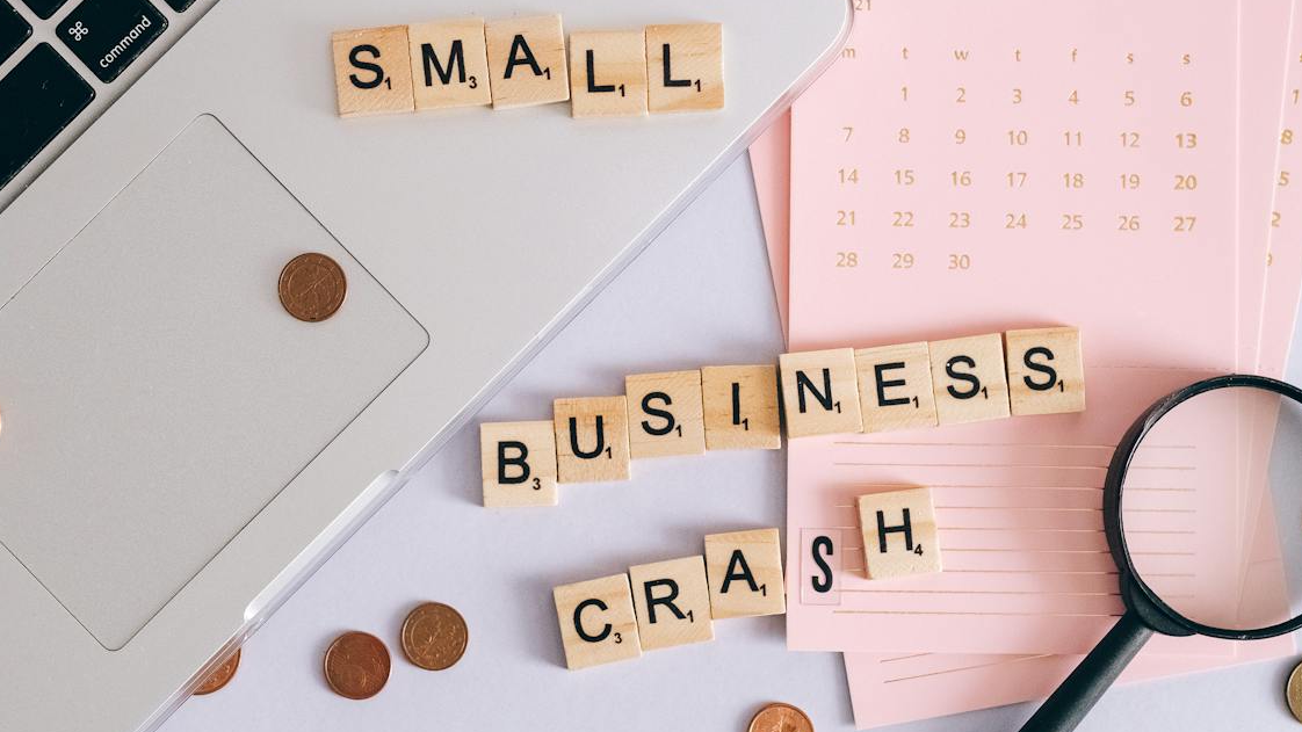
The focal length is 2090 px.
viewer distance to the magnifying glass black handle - 51 centimeters
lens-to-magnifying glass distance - 52 centimeters
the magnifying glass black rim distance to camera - 51 centimeters
